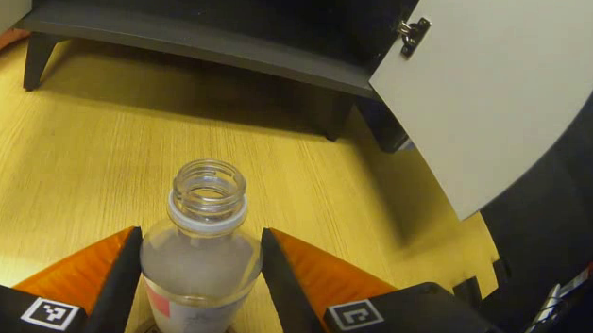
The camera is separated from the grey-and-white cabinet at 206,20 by 32.8 cm.
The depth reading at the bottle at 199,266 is 12.0 cm.
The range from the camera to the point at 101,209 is 25.1 cm.
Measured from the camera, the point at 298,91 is 52.8 cm away.
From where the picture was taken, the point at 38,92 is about 27.6 cm away.
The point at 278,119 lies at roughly 45.7 cm from the camera.
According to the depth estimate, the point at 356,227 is 39.3 cm from the camera.
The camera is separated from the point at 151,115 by 35.0 cm.
